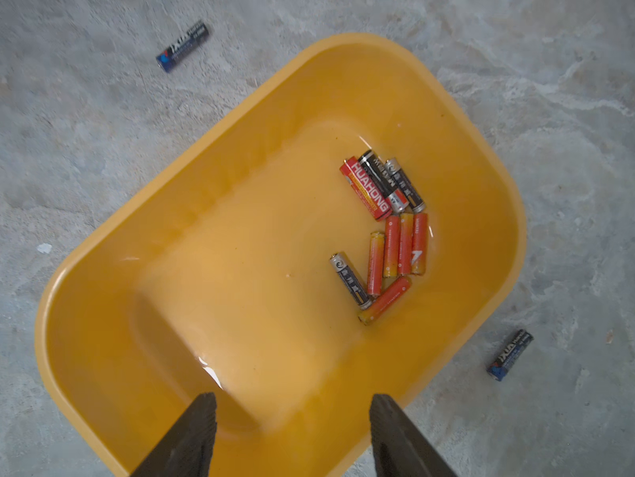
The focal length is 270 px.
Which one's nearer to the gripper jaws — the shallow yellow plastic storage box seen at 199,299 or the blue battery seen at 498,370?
the shallow yellow plastic storage box
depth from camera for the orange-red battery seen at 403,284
around 200 millimetres
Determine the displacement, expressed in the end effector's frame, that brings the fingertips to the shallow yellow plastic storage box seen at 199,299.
70 millimetres left, 29 millimetres down, 99 millimetres forward
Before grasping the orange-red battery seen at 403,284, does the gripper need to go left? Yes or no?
no
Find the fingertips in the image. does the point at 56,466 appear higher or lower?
lower
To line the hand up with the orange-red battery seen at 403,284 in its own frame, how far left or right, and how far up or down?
81 millimetres right, 22 millimetres down
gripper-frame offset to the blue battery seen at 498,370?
159 millimetres right, 81 millimetres down, 86 millimetres forward
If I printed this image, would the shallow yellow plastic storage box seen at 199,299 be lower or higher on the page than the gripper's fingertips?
higher
